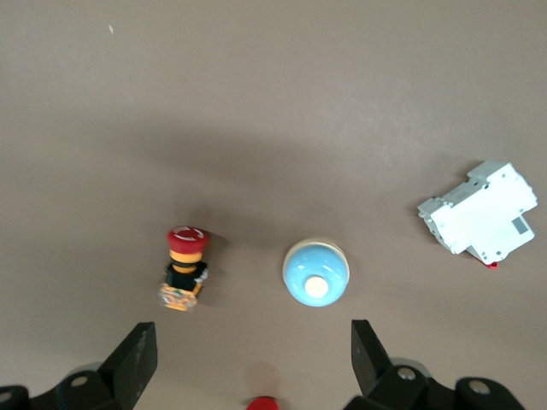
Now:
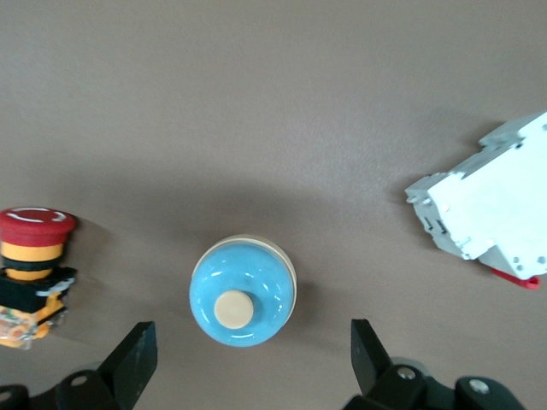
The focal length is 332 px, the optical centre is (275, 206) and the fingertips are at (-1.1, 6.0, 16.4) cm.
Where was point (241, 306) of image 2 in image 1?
[320, 284]
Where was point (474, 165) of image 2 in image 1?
[460, 195]
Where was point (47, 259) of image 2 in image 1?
[196, 261]
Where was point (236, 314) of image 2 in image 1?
[317, 289]
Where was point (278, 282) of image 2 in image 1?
[339, 269]
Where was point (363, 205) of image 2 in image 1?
[389, 217]
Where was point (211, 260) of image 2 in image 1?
[297, 257]
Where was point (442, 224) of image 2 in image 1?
[439, 233]
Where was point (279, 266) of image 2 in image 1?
[338, 259]
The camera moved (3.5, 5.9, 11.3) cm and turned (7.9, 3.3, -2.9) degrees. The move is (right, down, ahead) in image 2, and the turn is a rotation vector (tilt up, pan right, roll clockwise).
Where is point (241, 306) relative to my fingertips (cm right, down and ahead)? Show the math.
Same point in image 1: (320, 284)
Lens distortion: small
With the camera's turn undone = (320, 284) rotated by (-7.9, -3.3, 2.9) degrees = (297, 335)
Shift in x = 297 - 241 = 56 px
Pixels from centre = 297 - 275 = 22 px
Depth = (focal length * move right - pixels from centre * move ahead) / shift = (332 * 3.5 - 22 * 11.3) / 56 = (1162 - 248.6) / 56 = 913.4 / 56 = 16.3 cm
Right of the camera = (x - centre x) * depth / focal length = (241 - 275) * 16.3 / 332 = -1.7 cm
Down from the camera = (y - centre y) * depth / focal length = (306 - 206) * 16.3 / 332 = 4.9 cm
Offset = (right, down, depth) - fingertips = (-1.7, 4.9, 16.3) - (-1.1, 6.0, 16.4) = (-0.6, -1.1, -0.1) cm
Between the fingers? maybe
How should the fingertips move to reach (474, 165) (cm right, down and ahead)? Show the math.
Same point in image 1: (460, 195)
Lens distortion: small
With the camera's turn undone = (460, 195) rotated by (-7.9, -3.3, 2.9) degrees = (436, 249)
Shift in y = 249 - 165 = 84 px
Pixels from centre = 249 - 206 = 43 px
Depth = (focal length * move down - pixels from centre * move ahead) / shift = (332 * 5.9 - 43 * 11.3) / 84 = (1958.8 - 485.9) / 84 = 1472.9 / 84 = 17.5 cm
Right of the camera = (x - centre x) * depth / focal length = (474 - 275) * 17.5 / 332 = 10.5 cm
Down from the camera = (y - centre y) * depth / focal length = (165 - 206) * 17.5 / 332 = -2.2 cm
Offset = (right, down, depth) - fingertips = (10.5, -2.2, 17.5) - (-1.1, 6.0, 16.4) = (11.6, -8.2, 1.1) cm
Between the fingers? no
